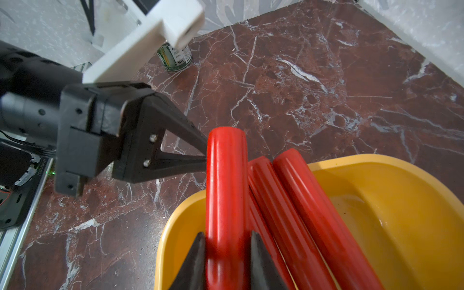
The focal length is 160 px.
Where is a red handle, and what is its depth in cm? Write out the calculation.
Pixel: (353, 272)
Edges: (311, 234), (340, 216)
Span in the image = √((340 - 311)² + (234 - 216)²) = 34 px
Actual span ≈ 2.3 cm
Distance from the camera = focal length × actual span / span in the image = 160 × 2.3 / 34 = 10.8 cm
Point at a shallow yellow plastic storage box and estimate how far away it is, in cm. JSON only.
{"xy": [402, 213], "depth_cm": 15.6}
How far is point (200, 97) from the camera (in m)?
0.33
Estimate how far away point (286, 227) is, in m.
0.12
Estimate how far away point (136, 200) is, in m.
0.26
